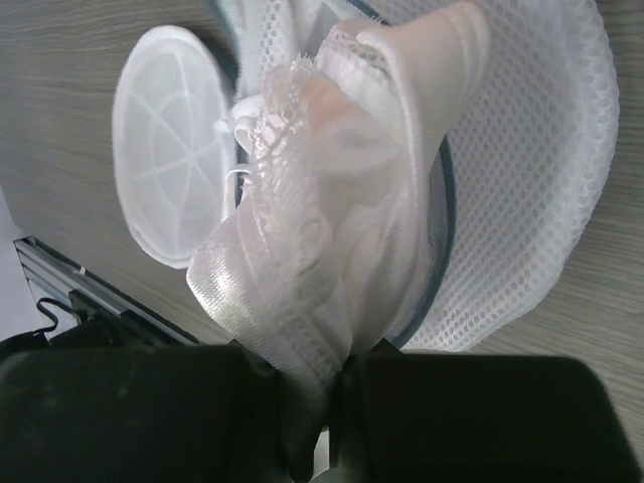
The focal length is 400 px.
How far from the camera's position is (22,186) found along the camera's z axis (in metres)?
0.55

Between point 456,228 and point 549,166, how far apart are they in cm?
4.6

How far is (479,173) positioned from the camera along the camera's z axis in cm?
17.2

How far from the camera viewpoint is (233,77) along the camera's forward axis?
9.56 inches

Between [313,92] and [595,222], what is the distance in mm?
128

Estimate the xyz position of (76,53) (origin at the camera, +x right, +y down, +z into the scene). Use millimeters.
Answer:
(-218, -166, 345)

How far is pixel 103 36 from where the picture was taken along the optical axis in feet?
1.03

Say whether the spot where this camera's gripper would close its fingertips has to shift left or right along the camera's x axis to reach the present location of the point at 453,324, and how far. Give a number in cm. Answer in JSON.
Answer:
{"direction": "right", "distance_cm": 6.5}

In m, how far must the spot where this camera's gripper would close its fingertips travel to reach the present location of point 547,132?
0.11

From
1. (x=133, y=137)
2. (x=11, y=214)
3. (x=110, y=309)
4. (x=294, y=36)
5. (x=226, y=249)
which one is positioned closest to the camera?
(x=226, y=249)

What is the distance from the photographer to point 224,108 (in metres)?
0.24

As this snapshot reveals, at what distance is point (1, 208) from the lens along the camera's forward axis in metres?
0.63

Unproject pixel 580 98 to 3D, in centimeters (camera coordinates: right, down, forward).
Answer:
(9.5, -5.3, 14.4)

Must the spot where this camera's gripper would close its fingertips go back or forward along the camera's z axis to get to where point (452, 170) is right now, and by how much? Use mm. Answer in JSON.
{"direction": "forward", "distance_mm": 28}

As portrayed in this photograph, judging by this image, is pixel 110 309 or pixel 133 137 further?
pixel 110 309

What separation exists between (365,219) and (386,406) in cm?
6.5

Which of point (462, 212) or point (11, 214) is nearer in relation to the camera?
point (462, 212)

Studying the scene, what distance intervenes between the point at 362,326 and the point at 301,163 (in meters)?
0.04

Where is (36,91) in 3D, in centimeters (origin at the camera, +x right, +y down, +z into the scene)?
(-30.9, -16.1, 41.9)

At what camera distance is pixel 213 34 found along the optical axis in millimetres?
242

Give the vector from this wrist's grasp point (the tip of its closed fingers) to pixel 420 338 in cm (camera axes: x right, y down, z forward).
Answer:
(5.1, 3.0, 4.6)

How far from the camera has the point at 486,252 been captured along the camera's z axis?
6.95 inches

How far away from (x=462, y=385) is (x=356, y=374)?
1.3cm

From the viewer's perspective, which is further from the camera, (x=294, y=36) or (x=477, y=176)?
(x=294, y=36)

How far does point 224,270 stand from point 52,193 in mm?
528

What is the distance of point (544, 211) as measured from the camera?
162 millimetres

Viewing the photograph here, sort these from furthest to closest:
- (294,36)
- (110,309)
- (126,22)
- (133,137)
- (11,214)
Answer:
(11,214), (110,309), (133,137), (126,22), (294,36)
